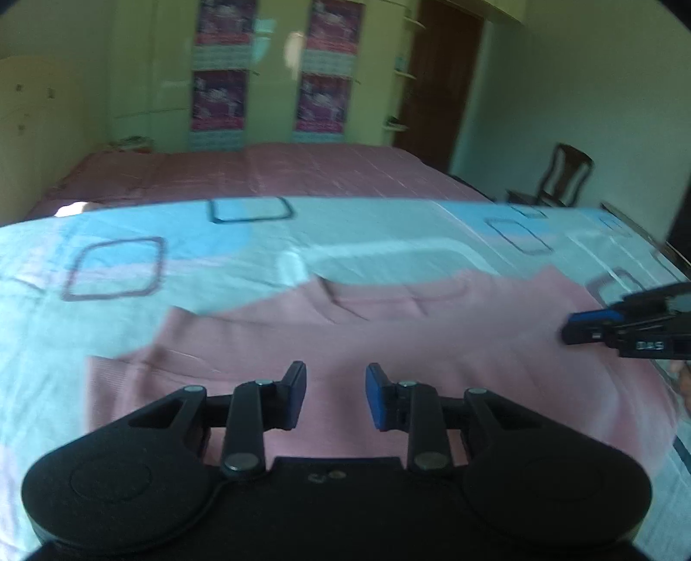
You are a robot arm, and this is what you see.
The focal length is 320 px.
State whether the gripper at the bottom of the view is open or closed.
It is open.
What is the depth value of the pink sweater at pixel (389, 337) in feet? Leave out the unit.
0.8
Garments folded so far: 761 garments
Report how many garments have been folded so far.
761 garments
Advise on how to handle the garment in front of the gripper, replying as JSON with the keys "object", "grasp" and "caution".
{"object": "pink garment", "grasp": "pinch a fold or edge of the fabric between the fingertips", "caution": "lift gently so the cloth does not stretch or bunch up"}
Which sits closer to the camera, the wooden chair at pixel (562, 173) or the bed sheet at pixel (173, 250), in this frame?
bed sheet
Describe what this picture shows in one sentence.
A black gripper is held over a pink garment lying on a light blue patterned sheet, with another gripper at the right and a bedroom with a dark chair behind.
